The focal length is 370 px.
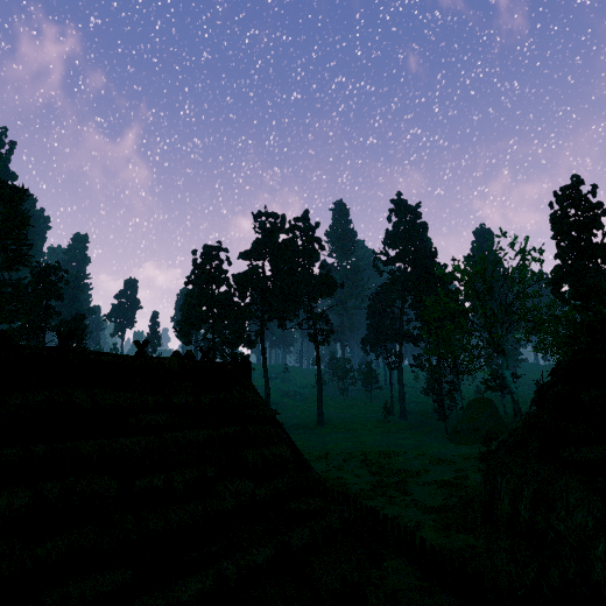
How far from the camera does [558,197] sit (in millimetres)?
38193

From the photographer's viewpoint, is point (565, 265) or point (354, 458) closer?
point (354, 458)

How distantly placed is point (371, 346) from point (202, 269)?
1343 inches

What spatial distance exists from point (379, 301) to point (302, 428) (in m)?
28.5

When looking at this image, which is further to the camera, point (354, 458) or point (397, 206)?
point (397, 206)

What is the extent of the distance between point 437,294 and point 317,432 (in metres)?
31.3

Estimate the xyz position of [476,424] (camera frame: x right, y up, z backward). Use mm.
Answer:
(19708, -13794, -41481)

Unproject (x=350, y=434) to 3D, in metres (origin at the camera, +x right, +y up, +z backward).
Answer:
(7.02, -19.05, -54.28)

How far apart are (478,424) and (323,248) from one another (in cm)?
3701

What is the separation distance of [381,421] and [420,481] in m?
39.6

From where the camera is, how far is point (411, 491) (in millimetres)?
22616

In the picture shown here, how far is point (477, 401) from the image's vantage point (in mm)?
45039

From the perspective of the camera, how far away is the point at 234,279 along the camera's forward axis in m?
56.4

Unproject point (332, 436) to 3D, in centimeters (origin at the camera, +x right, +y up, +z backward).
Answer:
(406, -1755, -4929)

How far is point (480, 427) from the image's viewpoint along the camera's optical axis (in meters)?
41.1

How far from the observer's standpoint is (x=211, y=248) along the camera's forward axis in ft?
202

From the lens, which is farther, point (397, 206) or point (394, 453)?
point (397, 206)

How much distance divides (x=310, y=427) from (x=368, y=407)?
19928 mm

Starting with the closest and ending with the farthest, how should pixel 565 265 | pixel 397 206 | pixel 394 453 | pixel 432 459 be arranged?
pixel 432 459 < pixel 394 453 < pixel 565 265 < pixel 397 206

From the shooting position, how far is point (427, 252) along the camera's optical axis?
2562 inches

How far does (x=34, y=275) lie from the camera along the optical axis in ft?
191

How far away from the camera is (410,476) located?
89.0 ft

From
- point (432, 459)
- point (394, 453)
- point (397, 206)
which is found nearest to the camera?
point (432, 459)
